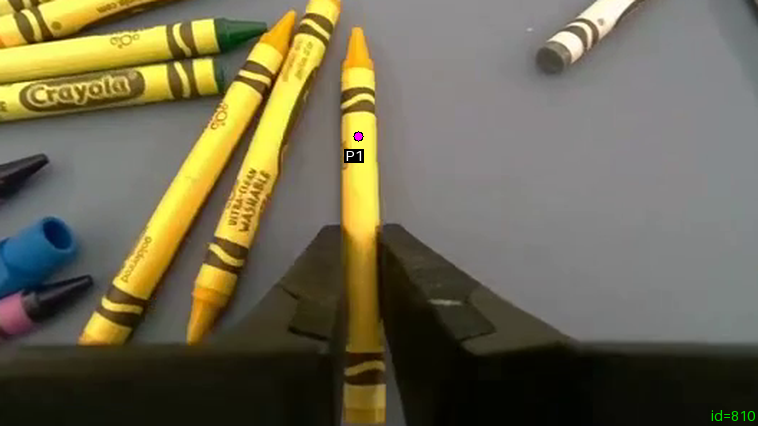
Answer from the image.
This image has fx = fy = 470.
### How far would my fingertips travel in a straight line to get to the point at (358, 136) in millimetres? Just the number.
28

